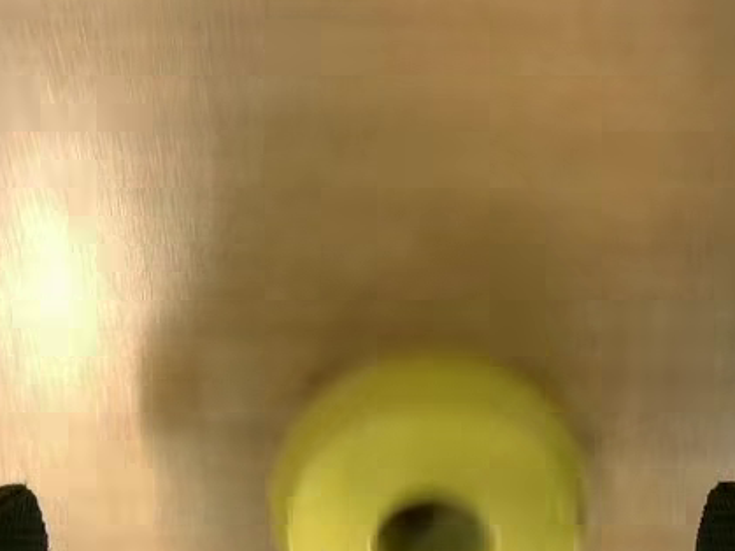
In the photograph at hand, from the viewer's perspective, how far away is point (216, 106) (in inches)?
3.97

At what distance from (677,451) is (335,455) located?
0.061 m

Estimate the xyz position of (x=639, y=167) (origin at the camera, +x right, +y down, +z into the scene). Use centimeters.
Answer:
(4.1, -1.6, 10.2)

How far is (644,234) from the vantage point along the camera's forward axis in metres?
0.105

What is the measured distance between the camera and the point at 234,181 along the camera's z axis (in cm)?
10.4

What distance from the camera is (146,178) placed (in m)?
0.104

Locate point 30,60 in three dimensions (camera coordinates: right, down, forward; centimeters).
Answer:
(-5.0, -3.2, 10.0)

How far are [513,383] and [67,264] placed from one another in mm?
72

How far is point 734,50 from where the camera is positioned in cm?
9.7

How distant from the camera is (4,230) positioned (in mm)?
107

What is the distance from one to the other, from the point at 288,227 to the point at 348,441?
0.112ft

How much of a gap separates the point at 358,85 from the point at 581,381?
59 millimetres

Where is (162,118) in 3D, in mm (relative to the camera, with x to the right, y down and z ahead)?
(-31, -24, 102)

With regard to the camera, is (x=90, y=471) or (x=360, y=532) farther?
(x=90, y=471)

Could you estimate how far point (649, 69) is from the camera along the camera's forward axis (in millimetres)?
98

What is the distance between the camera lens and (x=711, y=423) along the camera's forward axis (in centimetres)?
11.3

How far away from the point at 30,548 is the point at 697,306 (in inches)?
4.13

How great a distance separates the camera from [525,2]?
9.6cm

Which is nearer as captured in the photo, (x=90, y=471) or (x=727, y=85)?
(x=727, y=85)

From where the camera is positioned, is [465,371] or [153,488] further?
[153,488]
